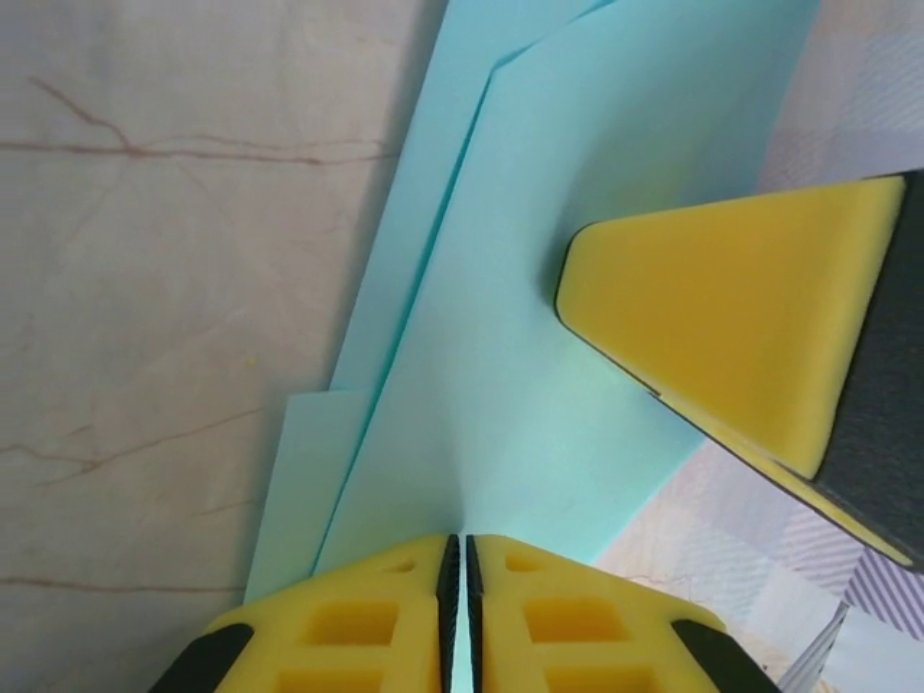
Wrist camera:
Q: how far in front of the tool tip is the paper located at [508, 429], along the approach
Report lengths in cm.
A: Approx. 1.1 cm
